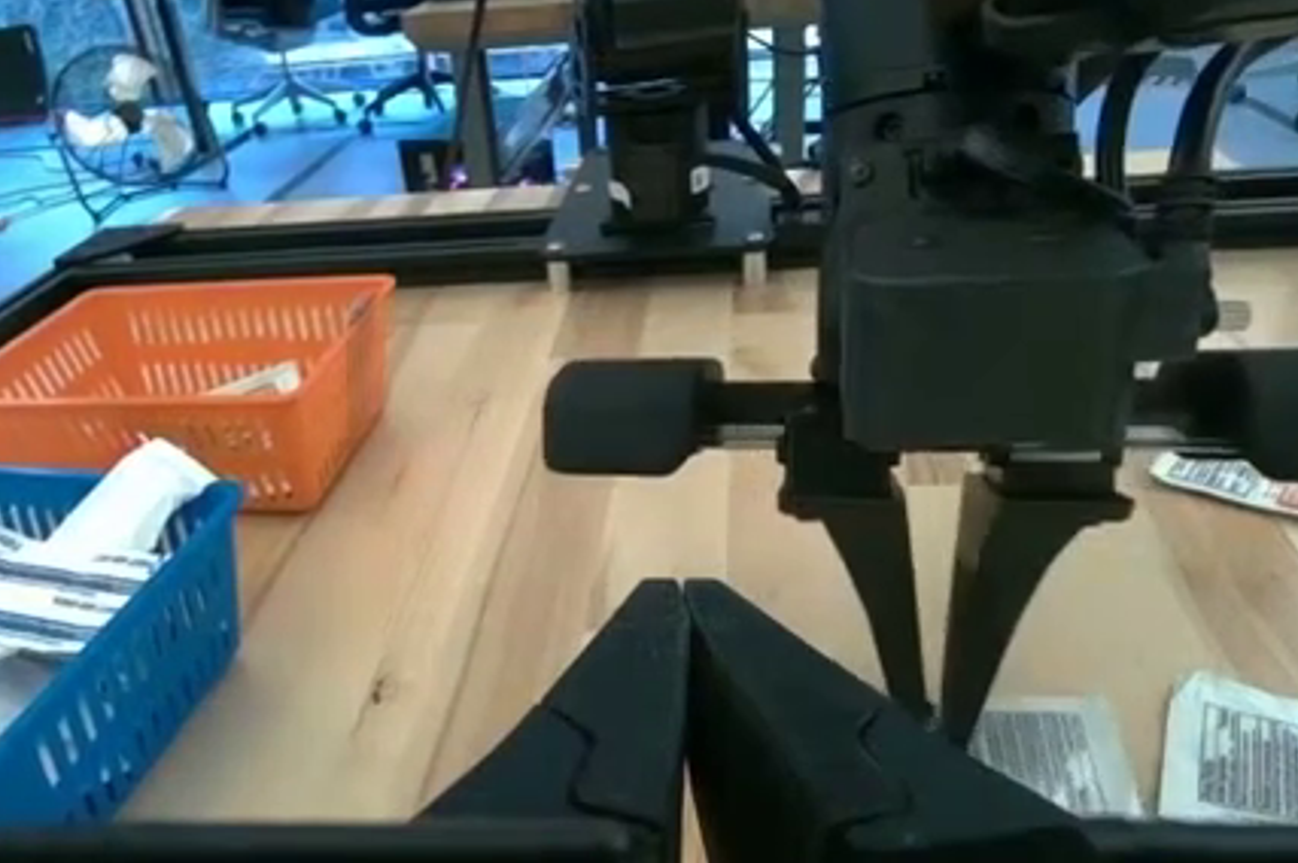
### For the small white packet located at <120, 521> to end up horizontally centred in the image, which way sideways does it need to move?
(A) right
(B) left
A

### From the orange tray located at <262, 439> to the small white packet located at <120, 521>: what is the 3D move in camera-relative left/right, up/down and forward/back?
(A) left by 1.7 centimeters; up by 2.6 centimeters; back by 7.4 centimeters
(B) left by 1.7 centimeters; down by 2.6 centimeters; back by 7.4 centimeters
B

